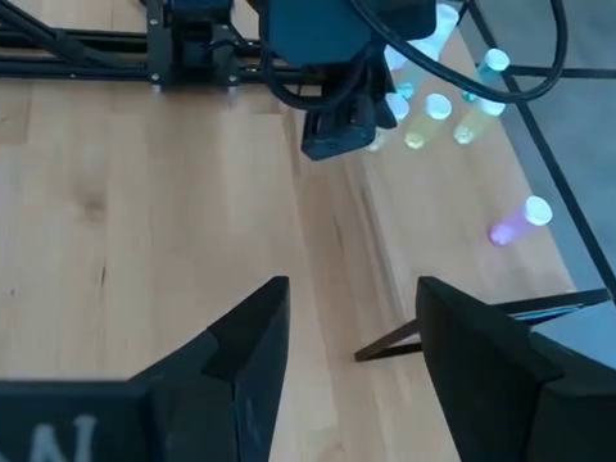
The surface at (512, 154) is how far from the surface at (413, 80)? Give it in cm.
About 14.7 cm, straight-line.
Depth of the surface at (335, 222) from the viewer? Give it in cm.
Close to 56.3 cm.
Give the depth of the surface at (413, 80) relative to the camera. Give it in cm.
The camera is 46.4 cm from the surface at (413, 80).
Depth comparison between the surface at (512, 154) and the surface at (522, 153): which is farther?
It would be the surface at (522, 153).
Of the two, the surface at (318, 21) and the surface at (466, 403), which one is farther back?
the surface at (318, 21)
